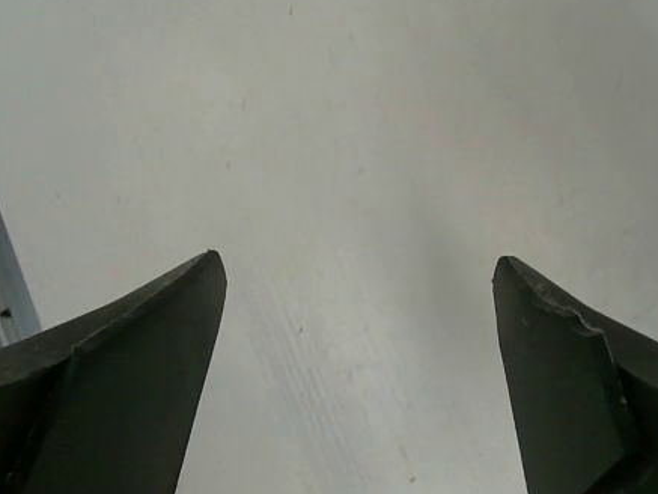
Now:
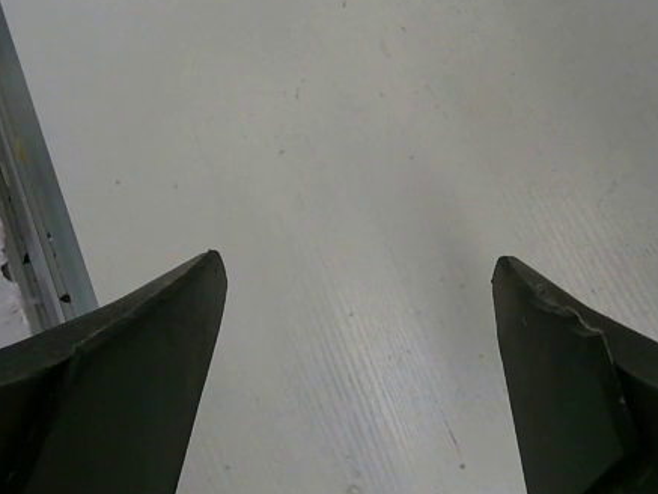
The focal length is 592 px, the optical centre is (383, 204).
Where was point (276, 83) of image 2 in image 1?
[222, 92]
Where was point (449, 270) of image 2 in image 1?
[399, 285]
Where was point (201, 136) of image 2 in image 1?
[144, 147]
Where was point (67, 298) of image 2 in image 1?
[7, 314]
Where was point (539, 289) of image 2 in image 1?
on the gripper
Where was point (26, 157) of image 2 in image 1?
out of view
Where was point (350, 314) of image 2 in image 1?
[299, 329]
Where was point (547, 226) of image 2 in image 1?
[495, 241]
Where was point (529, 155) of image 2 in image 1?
[478, 170]
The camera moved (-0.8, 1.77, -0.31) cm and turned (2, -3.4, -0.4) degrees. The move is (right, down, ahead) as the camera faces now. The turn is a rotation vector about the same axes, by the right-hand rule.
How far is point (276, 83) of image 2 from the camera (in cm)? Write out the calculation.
Match in image 1: (222, 92)
Lens distortion: small
Without the rotation = (222, 92) rotated by (-2, 3.4, 0.4) degrees = (261, 114)
Disparity in y = 114 - 83 = 31 px
Pixels from centre = 114 - 204 = -90 px
Depth = (focal length * move down - pixels from centre * move ahead) / disparity = (592 * 1.77 - (-90) * (-0.31)) / 31 = (1047.84 - 27.9) / 31 = 1019.94 / 31 = 32.9 cm
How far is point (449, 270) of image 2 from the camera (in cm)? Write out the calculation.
Match in image 1: (399, 285)
Lens distortion: small
Without the rotation = (399, 285) rotated by (-2, 3.4, 0.4) degrees = (434, 307)
Disparity in y = 307 - 270 = 37 px
Pixels from centre = 307 - 204 = 103 px
Depth = (focal length * move down - pixels from centre * move ahead) / disparity = (592 * 1.77 - 103 * (-0.31)) / 37 = (1047.84 - (-31.93)) / 37 = 1079.77 / 37 = 29.2 cm
